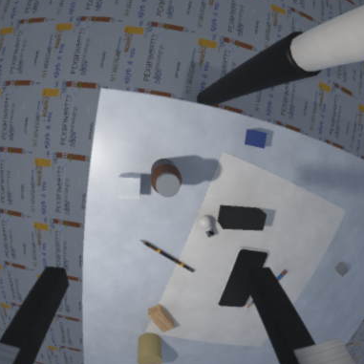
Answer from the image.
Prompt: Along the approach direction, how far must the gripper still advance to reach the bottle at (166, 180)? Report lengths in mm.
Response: Still 188 millimeters.

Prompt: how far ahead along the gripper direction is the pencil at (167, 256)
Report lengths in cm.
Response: Looks like 28 centimeters.

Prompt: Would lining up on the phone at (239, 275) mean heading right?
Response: yes

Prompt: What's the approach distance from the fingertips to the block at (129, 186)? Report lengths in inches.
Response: About 10 inches, forward only.

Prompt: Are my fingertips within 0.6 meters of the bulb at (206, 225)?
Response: yes

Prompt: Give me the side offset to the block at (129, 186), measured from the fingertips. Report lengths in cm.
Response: About 5 centimeters left.

